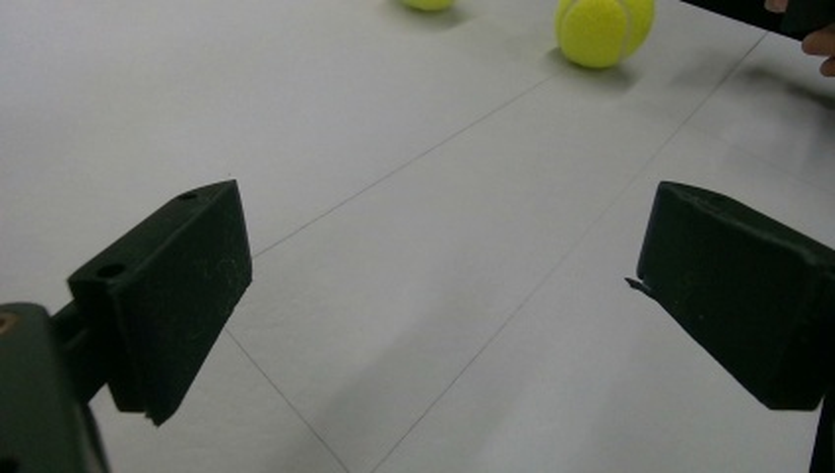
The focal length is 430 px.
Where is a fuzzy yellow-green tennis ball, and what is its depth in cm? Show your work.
Location: (601, 26)
Edge pixels: (556, 34), (646, 34)
Span in pixels = 646 - 556 = 90 px
Real span ≈ 6.1 cm
Depth = focal length × real span / span in pixels = 430 × 6.1 / 90 = 29.1 cm
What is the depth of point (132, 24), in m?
0.283
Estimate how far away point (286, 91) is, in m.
0.256
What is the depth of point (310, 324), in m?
0.158
